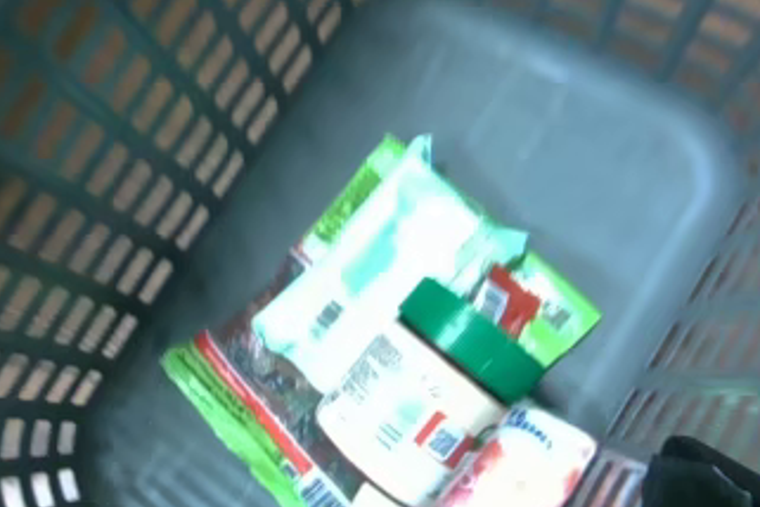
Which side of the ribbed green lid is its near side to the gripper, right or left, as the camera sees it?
Left.
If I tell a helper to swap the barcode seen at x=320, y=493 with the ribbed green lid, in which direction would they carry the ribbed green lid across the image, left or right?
Left.
